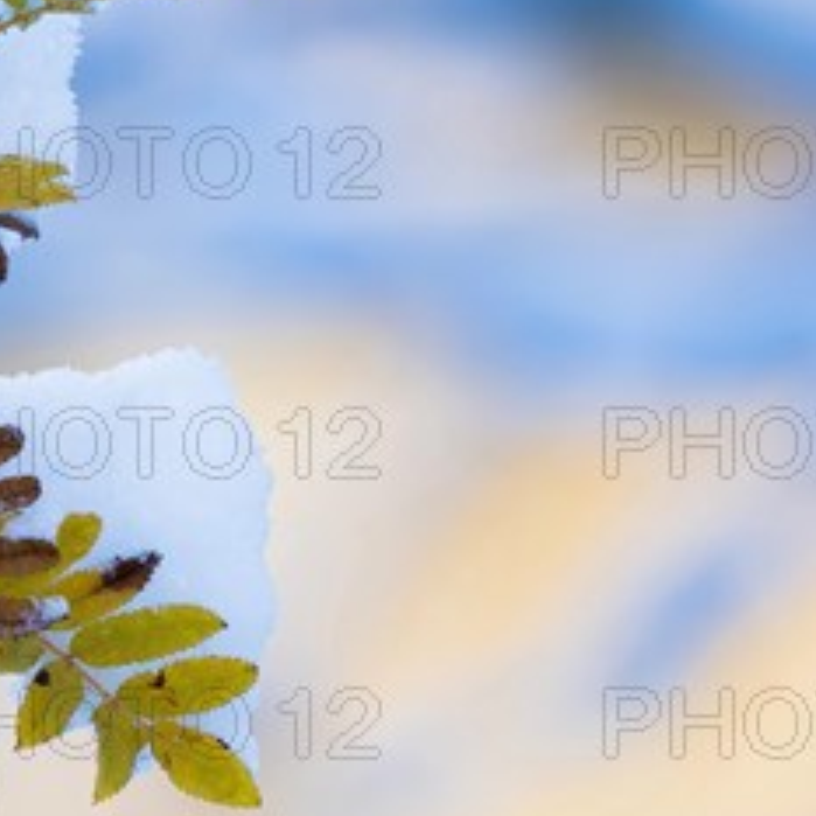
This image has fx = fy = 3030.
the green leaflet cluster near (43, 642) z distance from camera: 42 centimetres
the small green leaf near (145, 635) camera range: 42 centimetres
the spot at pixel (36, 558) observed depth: 41 centimetres
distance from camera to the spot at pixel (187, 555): 42 centimetres
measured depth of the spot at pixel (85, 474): 42 centimetres
